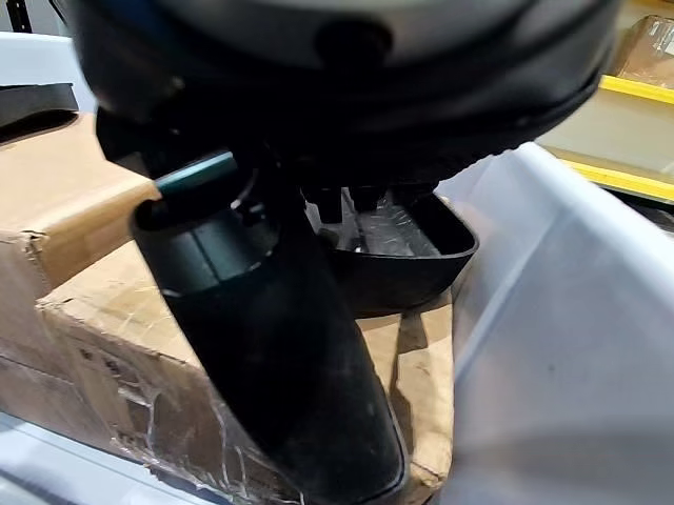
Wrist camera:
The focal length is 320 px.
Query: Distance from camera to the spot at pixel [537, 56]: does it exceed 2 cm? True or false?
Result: True.
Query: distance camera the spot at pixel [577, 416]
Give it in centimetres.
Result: About 9.4 cm.
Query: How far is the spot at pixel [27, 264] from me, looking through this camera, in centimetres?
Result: About 16.0 cm.
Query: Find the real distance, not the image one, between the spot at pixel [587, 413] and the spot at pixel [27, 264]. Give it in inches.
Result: About 9.5 in.
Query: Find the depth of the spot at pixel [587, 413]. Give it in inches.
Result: About 3.6 in.
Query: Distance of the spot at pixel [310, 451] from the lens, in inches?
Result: About 3.2 in.
